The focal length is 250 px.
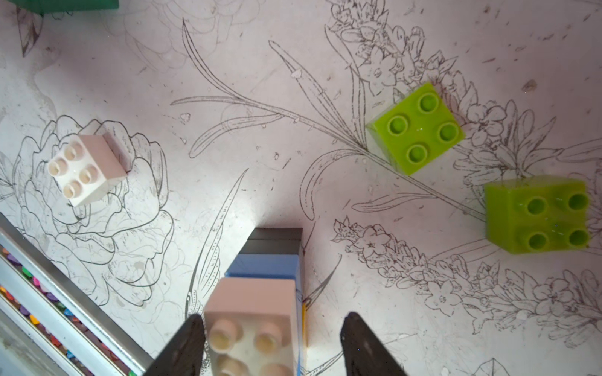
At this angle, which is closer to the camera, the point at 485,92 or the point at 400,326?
the point at 485,92

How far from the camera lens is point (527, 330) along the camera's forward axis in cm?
16.6

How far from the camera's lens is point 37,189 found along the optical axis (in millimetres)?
169

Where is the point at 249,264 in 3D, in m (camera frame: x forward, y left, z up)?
(0.115, 0.025, -0.033)

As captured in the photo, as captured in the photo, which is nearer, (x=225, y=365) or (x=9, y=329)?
(x=225, y=365)

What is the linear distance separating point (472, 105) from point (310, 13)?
0.329 feet

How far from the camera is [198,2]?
0.473 ft

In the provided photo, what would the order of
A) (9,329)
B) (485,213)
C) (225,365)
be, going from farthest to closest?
(9,329) → (485,213) → (225,365)

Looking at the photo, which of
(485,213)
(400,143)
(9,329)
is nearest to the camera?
(400,143)

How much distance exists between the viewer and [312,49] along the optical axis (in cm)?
14.6

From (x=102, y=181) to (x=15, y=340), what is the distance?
0.168 m

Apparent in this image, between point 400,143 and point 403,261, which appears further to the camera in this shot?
point 403,261

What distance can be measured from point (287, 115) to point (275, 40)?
4.0 cm

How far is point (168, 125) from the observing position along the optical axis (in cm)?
15.7

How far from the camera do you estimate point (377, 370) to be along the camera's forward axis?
0.232 feet

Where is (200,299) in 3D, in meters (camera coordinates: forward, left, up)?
(0.175, 0.072, -0.074)

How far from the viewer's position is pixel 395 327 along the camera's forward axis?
170 millimetres

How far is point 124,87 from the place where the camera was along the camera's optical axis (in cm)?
15.4

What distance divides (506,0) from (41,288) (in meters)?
0.356

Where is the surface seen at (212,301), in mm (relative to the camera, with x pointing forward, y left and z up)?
(90, 33, -39)

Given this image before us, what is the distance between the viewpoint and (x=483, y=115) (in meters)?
0.148

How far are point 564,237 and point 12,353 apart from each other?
0.379m

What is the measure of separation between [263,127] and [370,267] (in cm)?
10.4
